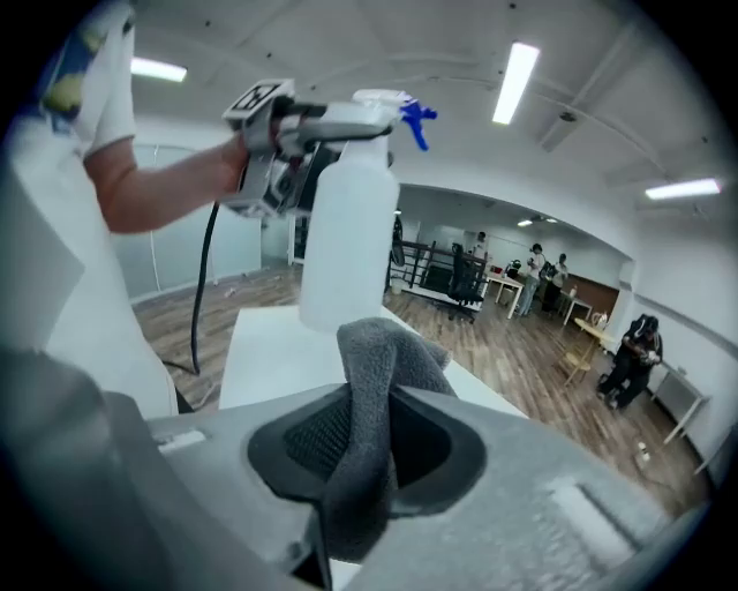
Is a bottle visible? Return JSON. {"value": true}
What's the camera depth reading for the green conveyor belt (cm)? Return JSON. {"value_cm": null}
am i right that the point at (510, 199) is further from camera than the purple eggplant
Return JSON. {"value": null}
